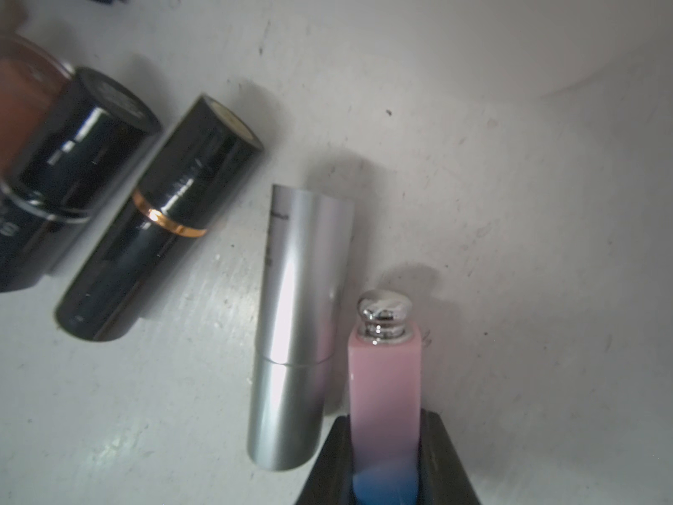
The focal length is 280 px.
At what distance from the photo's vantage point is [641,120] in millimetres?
69

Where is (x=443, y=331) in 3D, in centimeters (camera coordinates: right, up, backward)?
(3.5, -2.4, -8.7)

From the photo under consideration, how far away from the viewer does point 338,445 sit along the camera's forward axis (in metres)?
0.07

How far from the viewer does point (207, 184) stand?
0.08 m

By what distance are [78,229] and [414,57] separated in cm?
11.5

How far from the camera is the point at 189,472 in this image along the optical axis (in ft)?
0.37

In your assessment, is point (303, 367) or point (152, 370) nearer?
point (303, 367)

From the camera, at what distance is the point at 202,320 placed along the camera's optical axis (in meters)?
0.10

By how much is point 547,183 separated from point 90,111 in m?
0.13

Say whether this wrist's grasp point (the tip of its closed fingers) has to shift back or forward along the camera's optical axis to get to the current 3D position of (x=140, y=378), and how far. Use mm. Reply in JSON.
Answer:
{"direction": "forward", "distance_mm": 18}

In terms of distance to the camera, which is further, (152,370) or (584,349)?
(152,370)

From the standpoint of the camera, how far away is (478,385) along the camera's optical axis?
87mm

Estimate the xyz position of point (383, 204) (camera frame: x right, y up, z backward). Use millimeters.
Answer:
(15, 13, -85)

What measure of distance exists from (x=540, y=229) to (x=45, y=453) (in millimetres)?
200

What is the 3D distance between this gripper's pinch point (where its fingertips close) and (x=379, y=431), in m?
0.02

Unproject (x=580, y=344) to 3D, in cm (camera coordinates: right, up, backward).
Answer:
(7.6, -2.7, -7.8)

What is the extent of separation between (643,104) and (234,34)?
0.12 meters

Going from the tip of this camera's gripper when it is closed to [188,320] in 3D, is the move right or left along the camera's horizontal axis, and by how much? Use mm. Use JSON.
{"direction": "left", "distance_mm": 62}

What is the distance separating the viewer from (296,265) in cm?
7.7

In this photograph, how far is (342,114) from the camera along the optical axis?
0.275ft

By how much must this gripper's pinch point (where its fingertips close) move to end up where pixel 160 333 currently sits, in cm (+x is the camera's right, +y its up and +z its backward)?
(-7.3, 2.7, -1.4)

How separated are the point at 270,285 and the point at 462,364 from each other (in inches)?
2.55

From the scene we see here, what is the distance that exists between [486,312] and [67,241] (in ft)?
0.45

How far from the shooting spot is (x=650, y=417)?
0.08m
